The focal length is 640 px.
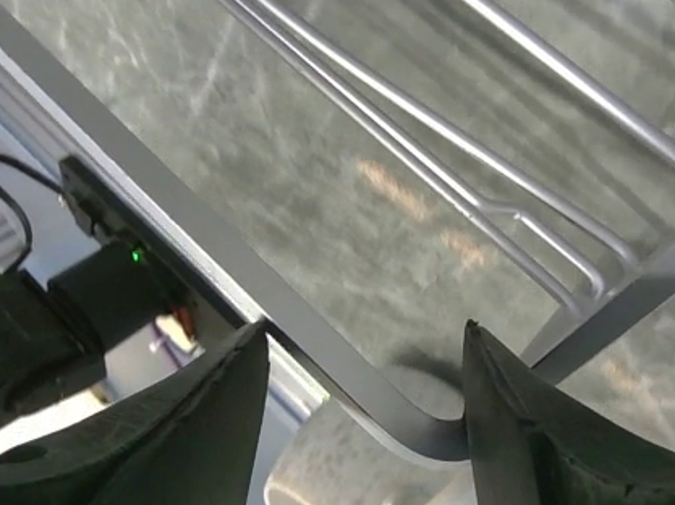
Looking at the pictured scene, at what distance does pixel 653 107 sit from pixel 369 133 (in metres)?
0.105

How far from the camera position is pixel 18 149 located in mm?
548

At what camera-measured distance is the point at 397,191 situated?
0.243m

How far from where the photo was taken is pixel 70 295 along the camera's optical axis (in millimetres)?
409

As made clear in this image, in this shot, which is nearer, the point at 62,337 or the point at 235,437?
the point at 235,437

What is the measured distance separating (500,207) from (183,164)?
207 millimetres

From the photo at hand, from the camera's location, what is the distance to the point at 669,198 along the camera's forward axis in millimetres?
165

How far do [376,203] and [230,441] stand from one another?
0.506 feet

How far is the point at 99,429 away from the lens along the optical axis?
8.8cm

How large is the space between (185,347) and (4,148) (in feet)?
0.805

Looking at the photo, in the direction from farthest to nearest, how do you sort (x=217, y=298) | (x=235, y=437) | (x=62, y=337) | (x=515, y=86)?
1. (x=217, y=298)
2. (x=62, y=337)
3. (x=515, y=86)
4. (x=235, y=437)

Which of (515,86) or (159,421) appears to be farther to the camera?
(515,86)

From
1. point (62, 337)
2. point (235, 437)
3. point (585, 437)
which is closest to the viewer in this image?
point (585, 437)

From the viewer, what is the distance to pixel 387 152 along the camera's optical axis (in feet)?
0.769

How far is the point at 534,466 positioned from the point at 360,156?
185 millimetres

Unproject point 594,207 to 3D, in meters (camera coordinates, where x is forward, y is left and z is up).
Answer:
(0.183, -0.076, 0.013)

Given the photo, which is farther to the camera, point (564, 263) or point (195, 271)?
point (195, 271)

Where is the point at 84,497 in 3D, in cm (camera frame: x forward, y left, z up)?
(6.4, 2.5, -2.4)

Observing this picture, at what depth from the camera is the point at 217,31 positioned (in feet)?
0.883

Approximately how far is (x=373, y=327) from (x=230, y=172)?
10.6cm

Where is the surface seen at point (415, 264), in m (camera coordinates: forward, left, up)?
(0.260, -0.032, -0.005)

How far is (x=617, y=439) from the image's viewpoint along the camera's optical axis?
0.079 meters

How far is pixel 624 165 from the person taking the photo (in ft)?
0.556
